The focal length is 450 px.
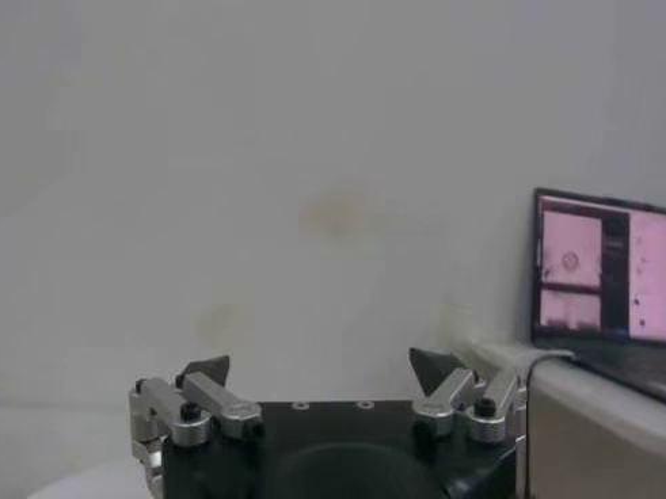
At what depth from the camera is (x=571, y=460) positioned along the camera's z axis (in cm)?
75.6

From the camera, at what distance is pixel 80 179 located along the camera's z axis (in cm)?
61.6

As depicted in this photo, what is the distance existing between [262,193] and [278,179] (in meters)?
0.033

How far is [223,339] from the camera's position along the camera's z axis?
662 millimetres

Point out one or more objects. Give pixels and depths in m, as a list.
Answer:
- laptop (631, 277): 0.799 m

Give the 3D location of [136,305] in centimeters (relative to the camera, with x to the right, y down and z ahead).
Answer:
(-28.8, 8.2, 63.2)

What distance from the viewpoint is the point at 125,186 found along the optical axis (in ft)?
2.070

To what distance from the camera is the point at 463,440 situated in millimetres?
151

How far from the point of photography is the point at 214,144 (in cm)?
66.2

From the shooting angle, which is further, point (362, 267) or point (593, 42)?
point (593, 42)

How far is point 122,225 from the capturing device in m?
0.630

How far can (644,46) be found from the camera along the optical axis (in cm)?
84.9

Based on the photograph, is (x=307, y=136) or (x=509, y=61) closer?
(x=307, y=136)

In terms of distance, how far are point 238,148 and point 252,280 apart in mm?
200

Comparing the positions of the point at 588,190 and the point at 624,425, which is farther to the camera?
the point at 588,190

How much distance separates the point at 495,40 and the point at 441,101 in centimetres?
14.8

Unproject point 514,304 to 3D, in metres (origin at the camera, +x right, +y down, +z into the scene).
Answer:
(0.307, 0.094, 0.778)

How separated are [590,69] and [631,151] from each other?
6.43 inches
